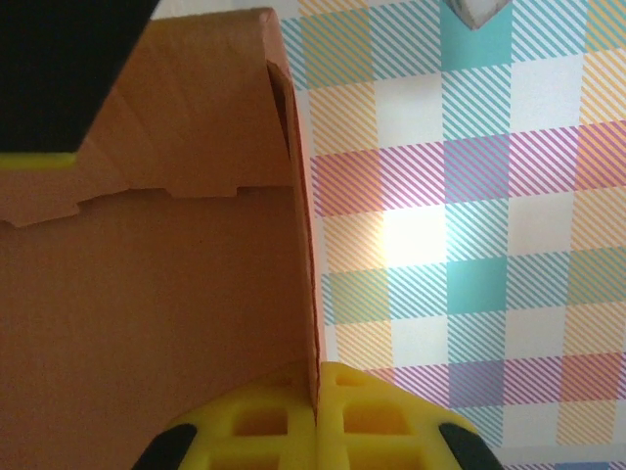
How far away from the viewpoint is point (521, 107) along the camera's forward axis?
50.3 centimetres

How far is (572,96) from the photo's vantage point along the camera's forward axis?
1.628 ft

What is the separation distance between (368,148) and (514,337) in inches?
14.72

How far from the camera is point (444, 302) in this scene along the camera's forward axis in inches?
23.04

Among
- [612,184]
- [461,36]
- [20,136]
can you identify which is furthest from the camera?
[612,184]

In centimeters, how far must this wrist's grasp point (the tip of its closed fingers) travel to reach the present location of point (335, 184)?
46.4

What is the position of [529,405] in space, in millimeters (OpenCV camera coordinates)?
(366, 280, 629)

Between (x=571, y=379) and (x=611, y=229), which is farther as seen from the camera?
(x=571, y=379)

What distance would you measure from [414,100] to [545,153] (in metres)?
0.194

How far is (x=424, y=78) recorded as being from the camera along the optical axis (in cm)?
49.9

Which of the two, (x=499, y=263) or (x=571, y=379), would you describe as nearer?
(x=499, y=263)

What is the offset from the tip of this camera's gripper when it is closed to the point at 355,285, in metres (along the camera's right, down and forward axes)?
(0.070, 0.039, 0.491)

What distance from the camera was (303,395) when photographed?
73 mm

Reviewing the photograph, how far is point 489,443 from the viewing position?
0.656m

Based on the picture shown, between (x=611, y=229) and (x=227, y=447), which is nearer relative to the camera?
(x=227, y=447)

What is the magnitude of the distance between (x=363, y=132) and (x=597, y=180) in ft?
1.079

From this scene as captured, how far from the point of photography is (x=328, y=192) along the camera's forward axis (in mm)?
546

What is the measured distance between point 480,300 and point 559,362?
17.4cm

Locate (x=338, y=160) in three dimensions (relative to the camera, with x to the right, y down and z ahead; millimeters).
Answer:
(42, -106, 533)

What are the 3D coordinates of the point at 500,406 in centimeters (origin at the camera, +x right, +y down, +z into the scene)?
(31.9, 28.3, 63.3)

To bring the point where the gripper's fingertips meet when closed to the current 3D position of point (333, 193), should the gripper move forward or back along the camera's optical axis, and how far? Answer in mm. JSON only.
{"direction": "forward", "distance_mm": 453}

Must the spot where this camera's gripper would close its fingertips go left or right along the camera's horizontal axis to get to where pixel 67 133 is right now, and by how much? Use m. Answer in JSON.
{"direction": "left", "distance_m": 0.039}

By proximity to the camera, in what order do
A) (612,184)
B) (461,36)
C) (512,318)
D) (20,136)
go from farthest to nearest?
(512,318) → (612,184) → (461,36) → (20,136)

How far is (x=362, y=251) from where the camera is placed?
1.865ft

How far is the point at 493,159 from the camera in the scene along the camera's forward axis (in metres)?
0.523

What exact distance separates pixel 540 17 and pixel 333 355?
1.799 ft

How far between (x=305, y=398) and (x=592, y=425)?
0.785 metres
